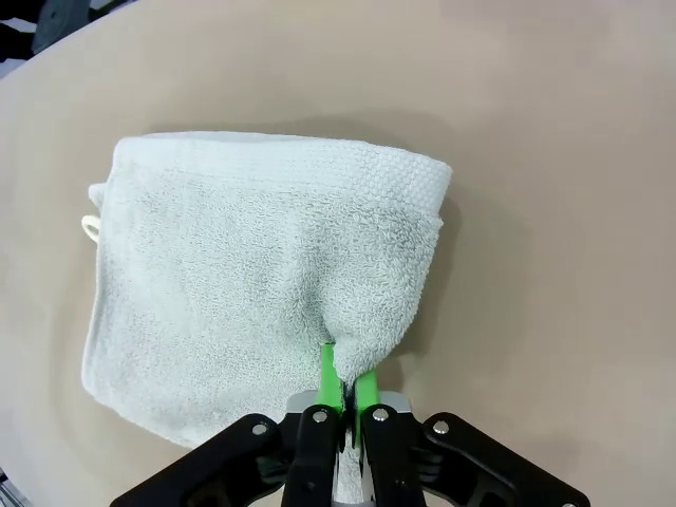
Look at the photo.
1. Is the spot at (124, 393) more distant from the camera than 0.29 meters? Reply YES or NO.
NO
